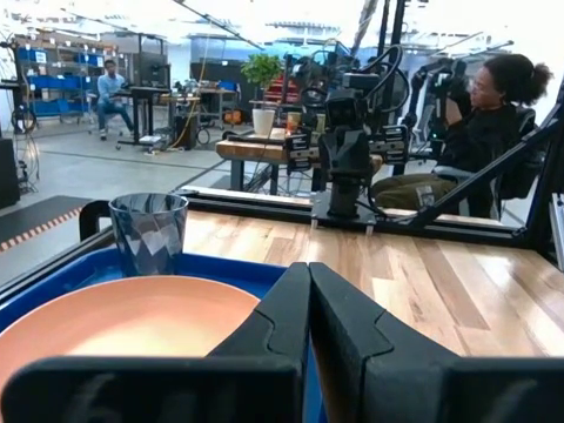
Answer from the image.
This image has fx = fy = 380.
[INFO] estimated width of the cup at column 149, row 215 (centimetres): 8
